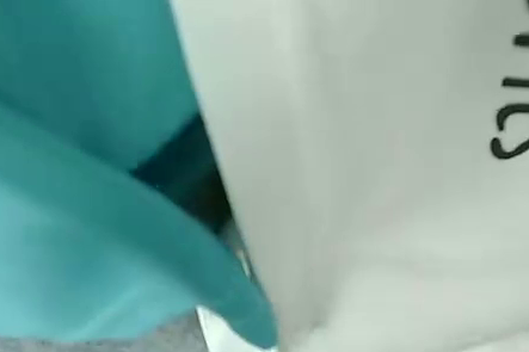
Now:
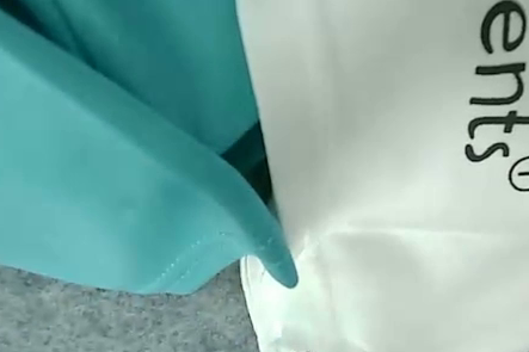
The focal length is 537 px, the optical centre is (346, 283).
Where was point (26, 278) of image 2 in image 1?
out of view
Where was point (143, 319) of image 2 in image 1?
out of view
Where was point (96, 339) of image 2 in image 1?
out of view
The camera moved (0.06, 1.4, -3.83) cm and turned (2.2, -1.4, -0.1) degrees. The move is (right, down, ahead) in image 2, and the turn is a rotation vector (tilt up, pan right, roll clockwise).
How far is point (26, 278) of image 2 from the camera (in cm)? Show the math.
In image 1: out of view, so can't triangulate
Depth ≈ 17.1 cm
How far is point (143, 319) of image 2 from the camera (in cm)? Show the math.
In image 1: out of view, so can't triangulate
Depth ≈ 18.3 cm
